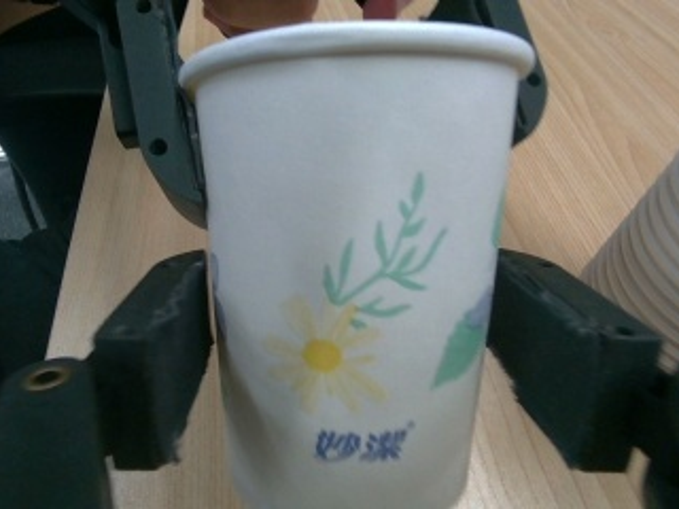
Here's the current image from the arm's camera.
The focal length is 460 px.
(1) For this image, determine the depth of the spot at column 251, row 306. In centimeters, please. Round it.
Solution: Looks like 7 centimeters.
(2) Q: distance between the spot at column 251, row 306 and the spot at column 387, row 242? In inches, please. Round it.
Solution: They're about 1 inch apart.
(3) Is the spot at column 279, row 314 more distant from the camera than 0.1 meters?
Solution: No.
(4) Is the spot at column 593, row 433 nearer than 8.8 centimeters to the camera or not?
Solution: Yes.
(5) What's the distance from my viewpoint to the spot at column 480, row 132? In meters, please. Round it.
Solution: About 0.07 meters from the camera.
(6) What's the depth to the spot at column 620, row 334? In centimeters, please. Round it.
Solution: Close to 7 centimeters.
